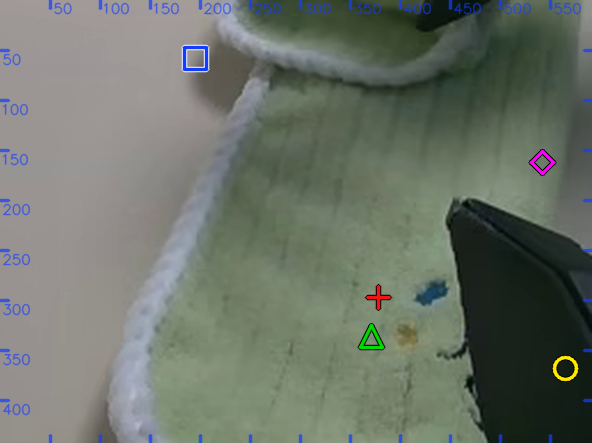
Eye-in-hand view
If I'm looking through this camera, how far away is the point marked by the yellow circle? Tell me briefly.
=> Roughly 10.4 cm.
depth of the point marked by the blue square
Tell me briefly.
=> That's 37.0 cm.
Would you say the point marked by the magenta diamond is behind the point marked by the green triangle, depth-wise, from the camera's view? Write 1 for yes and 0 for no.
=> 1
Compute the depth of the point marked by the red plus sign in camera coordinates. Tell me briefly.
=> The point marked by the red plus sign sits about 28.6 cm away.
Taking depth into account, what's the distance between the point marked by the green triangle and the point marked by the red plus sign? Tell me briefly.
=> Close to 1.5 cm.
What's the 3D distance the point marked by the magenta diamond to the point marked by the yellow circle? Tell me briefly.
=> Close to 23.9 cm.
